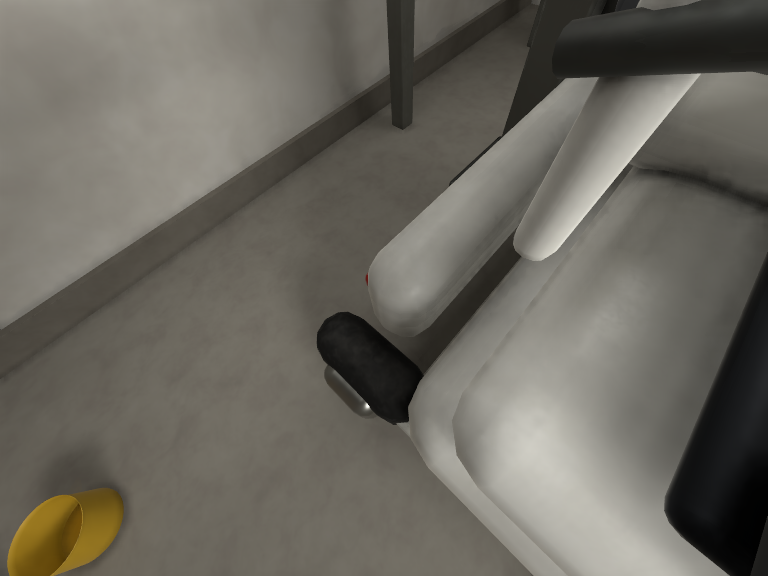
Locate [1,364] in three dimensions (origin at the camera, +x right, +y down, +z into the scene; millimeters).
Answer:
(-2290, 458, 1672)

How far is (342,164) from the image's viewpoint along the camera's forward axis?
7.885 feet

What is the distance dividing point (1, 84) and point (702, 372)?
101.73 inches

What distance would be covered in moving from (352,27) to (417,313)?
251.1 cm

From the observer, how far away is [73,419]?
1568 millimetres

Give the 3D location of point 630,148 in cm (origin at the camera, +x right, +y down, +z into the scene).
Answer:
(24.5, -13.9, 27.7)

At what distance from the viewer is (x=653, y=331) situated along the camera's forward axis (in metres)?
0.589

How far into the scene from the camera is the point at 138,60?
4.778 ft

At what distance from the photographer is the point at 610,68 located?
234 millimetres

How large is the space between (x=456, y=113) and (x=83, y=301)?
3240 millimetres

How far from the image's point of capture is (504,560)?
3.850ft

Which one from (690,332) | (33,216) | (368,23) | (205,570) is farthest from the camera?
(368,23)

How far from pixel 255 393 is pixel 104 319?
1.234 m

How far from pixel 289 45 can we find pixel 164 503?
2.815 metres

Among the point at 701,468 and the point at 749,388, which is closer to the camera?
the point at 701,468

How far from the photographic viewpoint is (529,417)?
21.15 inches

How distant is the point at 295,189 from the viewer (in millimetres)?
2301

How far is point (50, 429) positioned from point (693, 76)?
8.734 ft

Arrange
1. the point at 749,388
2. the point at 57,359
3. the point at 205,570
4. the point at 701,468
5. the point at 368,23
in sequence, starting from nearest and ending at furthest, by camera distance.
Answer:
the point at 701,468, the point at 749,388, the point at 205,570, the point at 57,359, the point at 368,23

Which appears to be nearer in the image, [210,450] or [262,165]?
[210,450]

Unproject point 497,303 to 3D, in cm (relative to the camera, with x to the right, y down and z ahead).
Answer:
(39.7, 5.4, 97.6)

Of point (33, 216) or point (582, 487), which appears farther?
point (33, 216)

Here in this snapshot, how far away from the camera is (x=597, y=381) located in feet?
1.812
